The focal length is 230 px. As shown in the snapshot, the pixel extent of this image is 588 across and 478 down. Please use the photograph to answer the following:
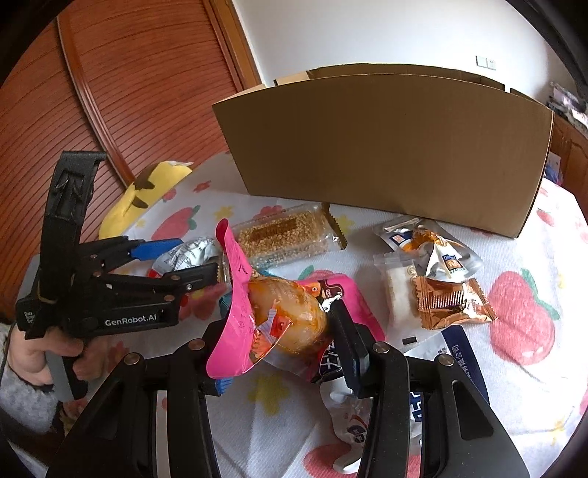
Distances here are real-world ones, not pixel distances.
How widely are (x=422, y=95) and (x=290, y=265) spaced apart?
0.160 m

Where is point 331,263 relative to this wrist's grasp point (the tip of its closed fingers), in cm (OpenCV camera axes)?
(3.2, -2.1, 4.0)

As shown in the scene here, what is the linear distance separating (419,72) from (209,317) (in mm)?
412

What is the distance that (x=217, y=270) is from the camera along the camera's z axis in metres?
0.187

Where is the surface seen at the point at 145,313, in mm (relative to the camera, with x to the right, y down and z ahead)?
(-88, 43, 114)

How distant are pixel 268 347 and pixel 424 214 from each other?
0.168 m

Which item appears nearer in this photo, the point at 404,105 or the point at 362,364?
the point at 362,364

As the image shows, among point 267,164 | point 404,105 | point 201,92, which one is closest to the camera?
point 404,105

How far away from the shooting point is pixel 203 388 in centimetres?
6.1

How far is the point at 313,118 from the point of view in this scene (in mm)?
159

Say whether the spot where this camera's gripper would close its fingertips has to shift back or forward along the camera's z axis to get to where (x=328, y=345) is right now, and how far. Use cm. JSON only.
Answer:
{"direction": "back", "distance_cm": 2.8}

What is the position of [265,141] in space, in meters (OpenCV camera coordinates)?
(-0.022, -0.097, 0.201)

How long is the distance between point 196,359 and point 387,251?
0.149 metres

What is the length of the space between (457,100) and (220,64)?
1091mm

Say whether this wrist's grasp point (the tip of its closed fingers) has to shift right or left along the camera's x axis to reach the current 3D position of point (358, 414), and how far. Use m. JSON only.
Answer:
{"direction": "right", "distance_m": 0.033}

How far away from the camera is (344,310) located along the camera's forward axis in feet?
0.330

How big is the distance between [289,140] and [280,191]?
6.8 centimetres

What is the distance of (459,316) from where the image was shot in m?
0.095

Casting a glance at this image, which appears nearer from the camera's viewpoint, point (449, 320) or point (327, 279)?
point (449, 320)

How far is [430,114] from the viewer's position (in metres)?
0.110

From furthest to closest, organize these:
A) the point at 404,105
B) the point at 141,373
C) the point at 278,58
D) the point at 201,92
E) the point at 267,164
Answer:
the point at 278,58 → the point at 201,92 → the point at 267,164 → the point at 404,105 → the point at 141,373

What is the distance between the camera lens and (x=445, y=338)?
10.2 centimetres

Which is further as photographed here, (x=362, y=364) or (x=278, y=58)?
(x=278, y=58)

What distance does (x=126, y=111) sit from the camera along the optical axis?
20.18 inches

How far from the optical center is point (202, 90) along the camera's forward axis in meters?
0.748

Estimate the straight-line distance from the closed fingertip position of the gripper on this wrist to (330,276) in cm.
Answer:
4.0

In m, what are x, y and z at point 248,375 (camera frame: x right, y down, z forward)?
(-0.025, 0.082, 0.122)
